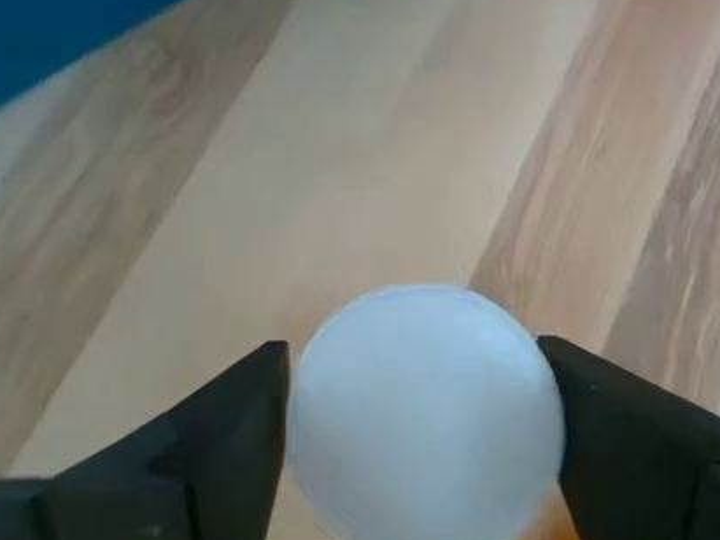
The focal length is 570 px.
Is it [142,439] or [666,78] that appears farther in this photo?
[666,78]

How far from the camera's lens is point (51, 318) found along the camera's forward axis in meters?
0.157

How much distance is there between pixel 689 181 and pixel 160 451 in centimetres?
18.4

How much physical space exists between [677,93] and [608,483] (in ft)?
0.532

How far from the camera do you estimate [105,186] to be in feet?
0.546

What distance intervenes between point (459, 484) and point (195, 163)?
4.89 inches

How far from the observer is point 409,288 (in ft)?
0.315

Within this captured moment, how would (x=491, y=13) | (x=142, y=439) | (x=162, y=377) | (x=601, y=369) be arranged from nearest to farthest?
(x=142, y=439)
(x=601, y=369)
(x=162, y=377)
(x=491, y=13)

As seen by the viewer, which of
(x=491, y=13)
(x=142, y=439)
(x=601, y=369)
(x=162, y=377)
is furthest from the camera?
(x=491, y=13)

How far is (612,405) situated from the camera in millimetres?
77

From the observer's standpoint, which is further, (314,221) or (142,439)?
(314,221)

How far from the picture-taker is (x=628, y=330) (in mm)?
173

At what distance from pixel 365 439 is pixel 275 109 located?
12.0 cm

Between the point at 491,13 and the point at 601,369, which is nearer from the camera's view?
the point at 601,369

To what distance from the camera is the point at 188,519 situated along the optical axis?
0.067 metres

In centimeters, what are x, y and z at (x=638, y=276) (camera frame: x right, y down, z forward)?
(8.6, 0.2, 17.7)

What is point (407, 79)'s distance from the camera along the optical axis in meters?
0.183

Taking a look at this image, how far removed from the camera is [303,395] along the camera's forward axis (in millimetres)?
91

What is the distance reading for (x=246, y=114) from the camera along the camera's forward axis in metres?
0.175

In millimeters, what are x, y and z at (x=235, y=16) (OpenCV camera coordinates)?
(-41, -83, 182)

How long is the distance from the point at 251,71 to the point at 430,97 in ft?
0.190

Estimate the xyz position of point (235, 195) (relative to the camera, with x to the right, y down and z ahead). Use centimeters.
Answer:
(-3.8, -2.2, 17.0)
